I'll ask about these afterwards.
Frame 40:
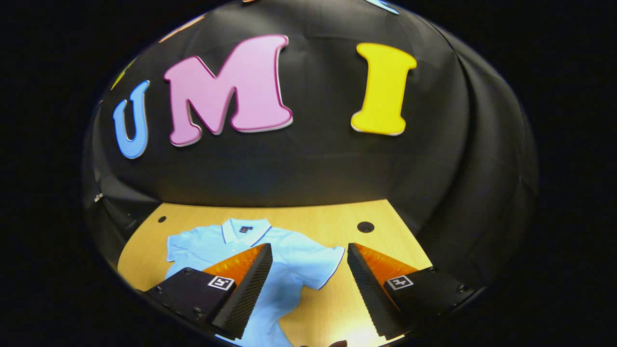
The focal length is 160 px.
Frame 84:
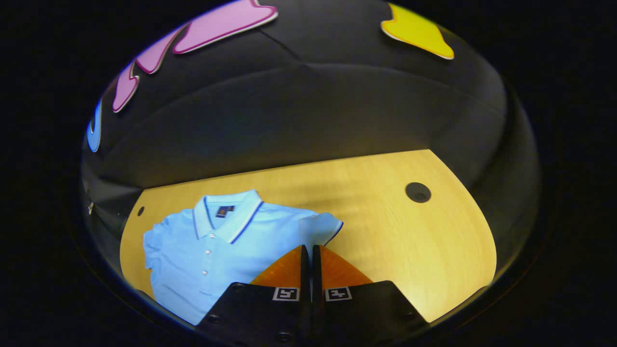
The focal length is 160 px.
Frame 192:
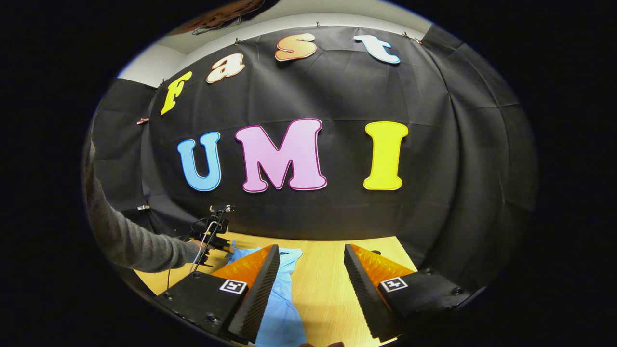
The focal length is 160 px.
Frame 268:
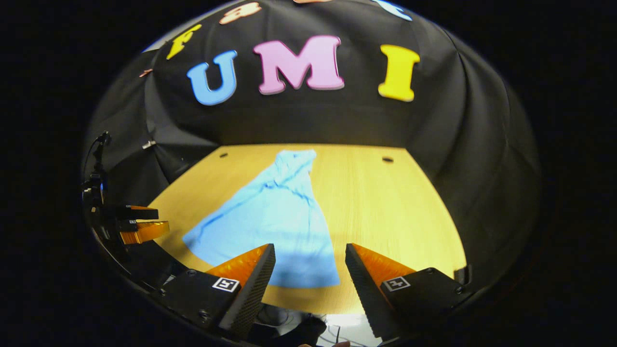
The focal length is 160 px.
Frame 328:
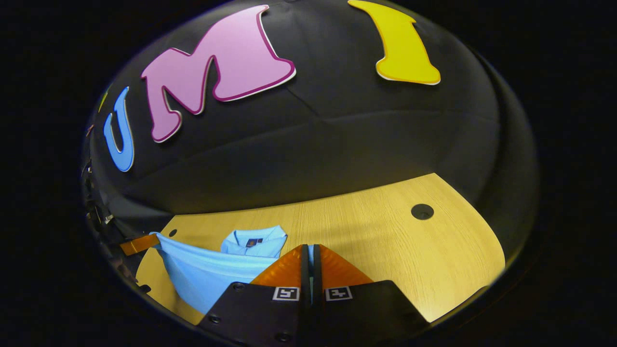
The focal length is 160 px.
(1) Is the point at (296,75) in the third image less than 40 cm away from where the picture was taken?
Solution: No.
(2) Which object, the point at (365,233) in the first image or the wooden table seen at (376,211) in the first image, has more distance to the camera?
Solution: The wooden table seen at (376,211) in the first image.
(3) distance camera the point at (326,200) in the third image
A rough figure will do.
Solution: About 62 cm.
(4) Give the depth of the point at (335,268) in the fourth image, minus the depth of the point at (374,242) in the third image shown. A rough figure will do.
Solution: -36 cm.
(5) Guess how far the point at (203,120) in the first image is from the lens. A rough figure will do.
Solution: About 31 cm.
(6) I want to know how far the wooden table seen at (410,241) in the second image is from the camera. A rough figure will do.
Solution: About 17 cm.
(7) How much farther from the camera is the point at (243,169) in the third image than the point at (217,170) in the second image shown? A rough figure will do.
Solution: 31 cm.
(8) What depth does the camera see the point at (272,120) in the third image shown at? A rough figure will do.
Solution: About 56 cm.
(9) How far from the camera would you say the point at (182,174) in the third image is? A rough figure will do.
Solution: About 64 cm.
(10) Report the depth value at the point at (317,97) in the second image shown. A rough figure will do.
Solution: About 20 cm.
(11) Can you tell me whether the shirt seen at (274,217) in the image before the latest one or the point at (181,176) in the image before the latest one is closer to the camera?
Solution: The shirt seen at (274,217) in the image before the latest one.
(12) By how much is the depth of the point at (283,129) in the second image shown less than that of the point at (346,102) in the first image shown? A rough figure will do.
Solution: 8 cm.
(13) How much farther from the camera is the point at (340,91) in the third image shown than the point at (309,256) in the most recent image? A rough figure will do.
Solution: 38 cm.
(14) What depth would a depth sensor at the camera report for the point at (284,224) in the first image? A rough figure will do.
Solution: About 44 cm.
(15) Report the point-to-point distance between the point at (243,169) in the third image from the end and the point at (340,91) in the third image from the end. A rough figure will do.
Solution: About 54 cm.
